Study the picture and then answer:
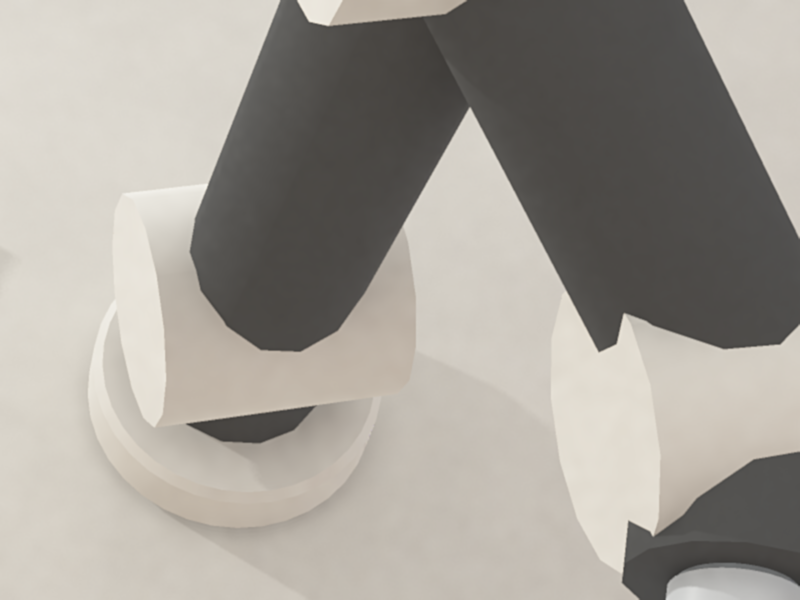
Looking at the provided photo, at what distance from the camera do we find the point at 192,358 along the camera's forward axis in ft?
4.123

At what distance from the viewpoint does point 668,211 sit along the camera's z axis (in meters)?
0.955

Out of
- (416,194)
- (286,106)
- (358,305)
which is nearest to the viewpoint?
(286,106)

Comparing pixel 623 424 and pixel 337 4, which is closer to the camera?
pixel 337 4

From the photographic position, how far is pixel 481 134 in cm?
150.9

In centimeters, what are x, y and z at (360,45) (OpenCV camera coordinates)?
(-1.4, -8.9, 100.3)

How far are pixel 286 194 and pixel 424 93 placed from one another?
0.115 meters

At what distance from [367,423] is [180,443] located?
9.1 cm

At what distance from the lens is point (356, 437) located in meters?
1.368

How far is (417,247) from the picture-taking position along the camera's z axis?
4.814 feet

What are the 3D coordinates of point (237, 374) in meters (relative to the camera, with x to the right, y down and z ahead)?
(-0.071, 0.033, 1.268)

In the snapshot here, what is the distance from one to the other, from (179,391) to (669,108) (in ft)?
1.256

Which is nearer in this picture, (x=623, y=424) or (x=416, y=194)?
(x=623, y=424)

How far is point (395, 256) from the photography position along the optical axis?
1.278 metres

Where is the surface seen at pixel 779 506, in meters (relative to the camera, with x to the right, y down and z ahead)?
(0.127, 0.069, 0.967)

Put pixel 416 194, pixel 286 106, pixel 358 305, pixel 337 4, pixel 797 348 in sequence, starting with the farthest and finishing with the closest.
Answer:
pixel 358 305 > pixel 416 194 > pixel 286 106 > pixel 797 348 > pixel 337 4

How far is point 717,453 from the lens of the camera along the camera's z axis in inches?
38.07

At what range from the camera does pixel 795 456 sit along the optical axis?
97.6cm

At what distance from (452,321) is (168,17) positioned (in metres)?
0.224

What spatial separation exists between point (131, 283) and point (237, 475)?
0.108m

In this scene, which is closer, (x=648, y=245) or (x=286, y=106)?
(x=648, y=245)

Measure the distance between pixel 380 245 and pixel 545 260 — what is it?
0.311m

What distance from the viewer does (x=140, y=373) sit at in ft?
4.302
